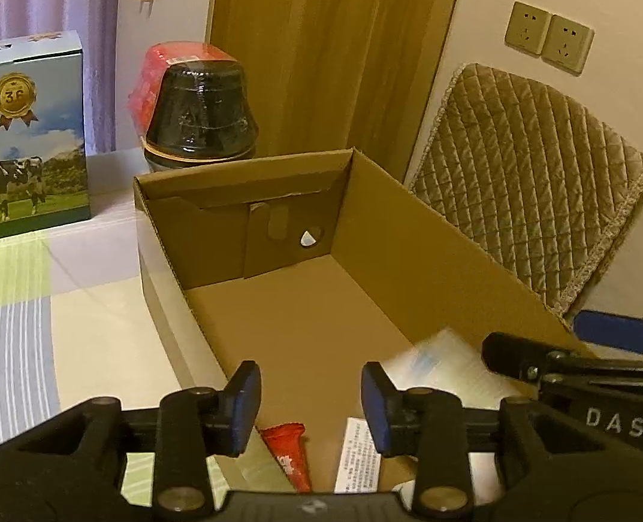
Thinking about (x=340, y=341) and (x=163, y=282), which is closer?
(x=163, y=282)

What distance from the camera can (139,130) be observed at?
462 millimetres

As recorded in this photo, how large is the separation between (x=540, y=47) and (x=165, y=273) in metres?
0.737

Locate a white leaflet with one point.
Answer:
(361, 457)

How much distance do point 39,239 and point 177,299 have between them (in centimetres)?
29.7

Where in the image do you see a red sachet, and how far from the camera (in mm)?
[289,448], 281 mm

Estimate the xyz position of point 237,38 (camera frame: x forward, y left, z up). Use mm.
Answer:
(599, 123, 332)

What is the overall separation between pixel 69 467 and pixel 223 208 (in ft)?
1.077

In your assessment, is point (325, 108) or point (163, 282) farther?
point (325, 108)

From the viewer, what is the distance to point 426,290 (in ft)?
1.250

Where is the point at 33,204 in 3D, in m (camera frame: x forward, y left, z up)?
(0.412, 0.313, 0.062)

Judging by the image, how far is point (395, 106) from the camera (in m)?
0.871

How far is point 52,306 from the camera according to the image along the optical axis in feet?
1.182

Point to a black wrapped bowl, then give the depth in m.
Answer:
(202,110), 0.421 m

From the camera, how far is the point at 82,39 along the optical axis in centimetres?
106.3

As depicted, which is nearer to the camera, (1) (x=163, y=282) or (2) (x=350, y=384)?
(1) (x=163, y=282)

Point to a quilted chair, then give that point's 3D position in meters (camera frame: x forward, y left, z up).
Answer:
(532, 182), at (0.684, -0.353, 0.132)

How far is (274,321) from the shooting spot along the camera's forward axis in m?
0.405

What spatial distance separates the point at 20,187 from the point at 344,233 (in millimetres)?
353

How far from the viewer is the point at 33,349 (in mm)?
319

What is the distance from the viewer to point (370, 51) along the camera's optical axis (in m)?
0.745

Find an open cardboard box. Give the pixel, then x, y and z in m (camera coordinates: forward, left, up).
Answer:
(442, 248), at (0.351, -0.097, 0.010)
